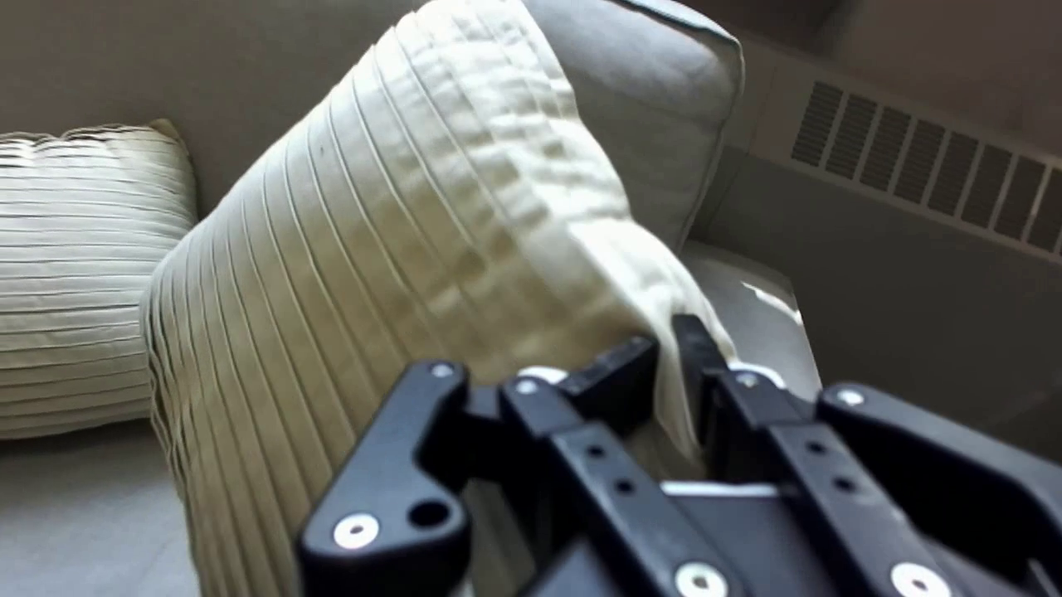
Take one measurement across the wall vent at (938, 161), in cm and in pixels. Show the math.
Actual size ≈ 10.7 cm
Edge pixels: (922, 206), (950, 129)
Size in the image = √((950 - 922)² + (206 - 129)²) = 82 px
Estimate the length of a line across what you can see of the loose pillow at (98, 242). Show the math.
Actual size ≈ 26.5 cm
Edge pixels: (98, 126), (98, 425)
Size in the image = 425 - 126 = 299 px
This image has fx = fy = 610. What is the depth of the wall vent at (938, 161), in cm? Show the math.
Distance from the camera = focal length × actual size / size in the image = 610 × 10.7 / 82 = 79.6 cm
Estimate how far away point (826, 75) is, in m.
0.811
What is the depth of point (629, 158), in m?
0.585
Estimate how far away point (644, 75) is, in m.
0.571
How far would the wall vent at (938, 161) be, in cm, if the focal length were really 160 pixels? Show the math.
Distance from the camera = focal length × actual size / size in the image = 160 × 10.7 / 82 = 20.9 cm
